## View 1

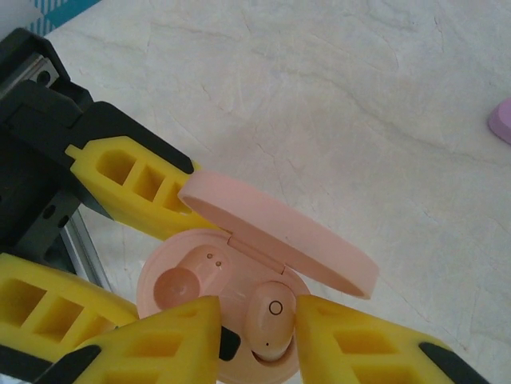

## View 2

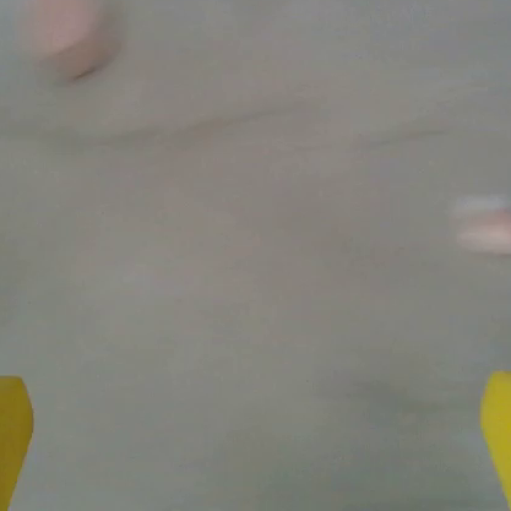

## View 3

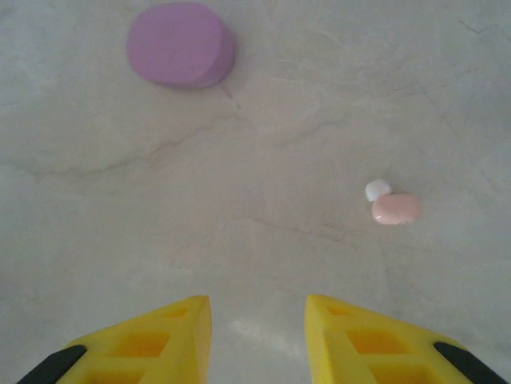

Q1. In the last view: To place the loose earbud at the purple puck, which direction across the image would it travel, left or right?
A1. Left

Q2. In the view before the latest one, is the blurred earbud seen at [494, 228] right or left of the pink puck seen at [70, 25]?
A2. Right

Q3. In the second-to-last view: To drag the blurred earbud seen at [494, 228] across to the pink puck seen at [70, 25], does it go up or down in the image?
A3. Up

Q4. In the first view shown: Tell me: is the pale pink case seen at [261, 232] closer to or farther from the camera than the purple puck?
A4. Closer

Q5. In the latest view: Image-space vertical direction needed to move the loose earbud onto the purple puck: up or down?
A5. Up

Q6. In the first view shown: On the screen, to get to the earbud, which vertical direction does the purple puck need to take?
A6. Down

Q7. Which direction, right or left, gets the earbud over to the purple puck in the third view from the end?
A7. Right

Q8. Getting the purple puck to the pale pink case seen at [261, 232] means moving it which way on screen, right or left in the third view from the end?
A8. Left

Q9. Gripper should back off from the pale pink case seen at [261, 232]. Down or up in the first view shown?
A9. Down

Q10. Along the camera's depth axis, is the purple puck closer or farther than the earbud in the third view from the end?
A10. Farther

